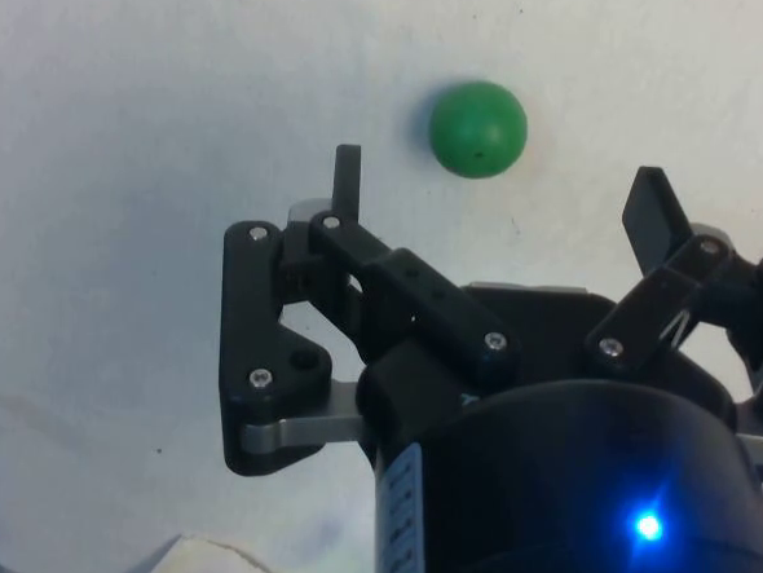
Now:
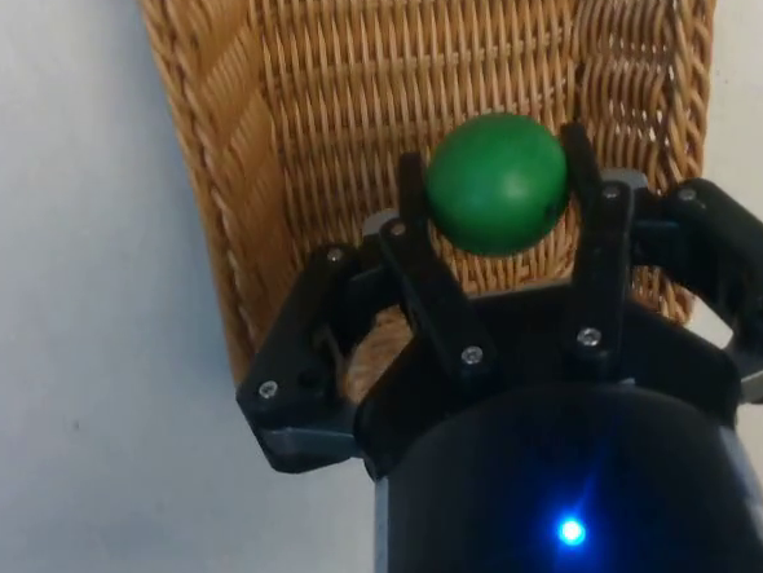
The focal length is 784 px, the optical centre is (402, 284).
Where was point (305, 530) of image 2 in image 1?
[505, 58]
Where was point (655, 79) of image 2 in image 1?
out of view
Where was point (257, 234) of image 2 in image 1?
out of view
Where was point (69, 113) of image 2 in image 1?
out of view
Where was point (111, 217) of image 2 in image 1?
out of view
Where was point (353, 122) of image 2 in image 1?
out of view
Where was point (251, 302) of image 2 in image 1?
out of view
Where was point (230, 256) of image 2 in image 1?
out of view
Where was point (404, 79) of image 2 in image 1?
out of view
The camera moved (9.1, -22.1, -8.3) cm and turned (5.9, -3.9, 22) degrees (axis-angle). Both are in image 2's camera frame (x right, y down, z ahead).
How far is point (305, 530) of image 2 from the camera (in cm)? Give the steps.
Match in image 1: (505, 58)
Lens distortion: small
Corrected for the turn = (505, 58) rotated by (-5.9, 3.9, -22) degrees = (479, 109)
Shift in y = 109 − 530 = -421 px
Pixels from centre = 109 − 284 = -175 px
Depth = (focal length × move down − pixels from centre × move ahead) ÷ shift = (784 × (-22.1) − (-175) × (-8.3)) ÷ (-421) = (-17326.4 − 1452.5) ÷ (-421) = -18778.9 ÷ (-421) = 44.6 cm
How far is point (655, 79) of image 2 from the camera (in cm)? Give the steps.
Match in image 1: out of view, so can't triangulate
Depth ≈ 29.5 cm
